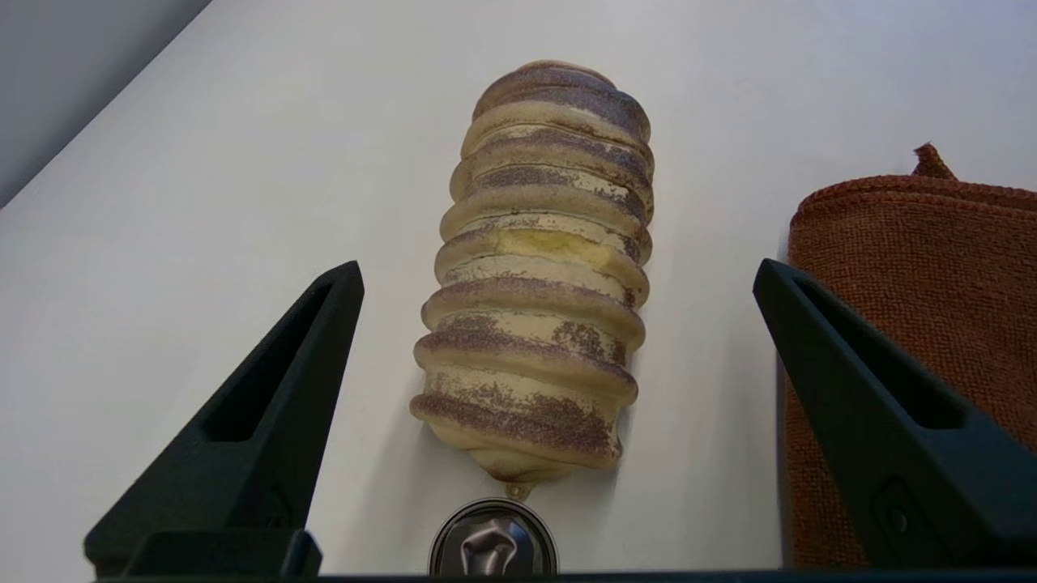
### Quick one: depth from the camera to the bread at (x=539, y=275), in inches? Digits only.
5.7

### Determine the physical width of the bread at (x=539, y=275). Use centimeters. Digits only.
6.7

